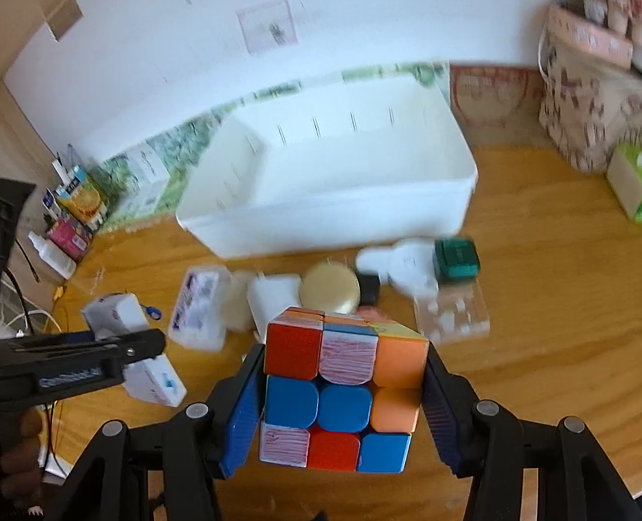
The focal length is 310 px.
the surface at (x=253, y=144) observed depth: 47.9 cm
depth of the surface at (x=216, y=164): 39.5 cm
distance camera to the surface at (x=275, y=226): 30.4 cm
distance from camera to the surface at (x=363, y=15): 30.7 cm
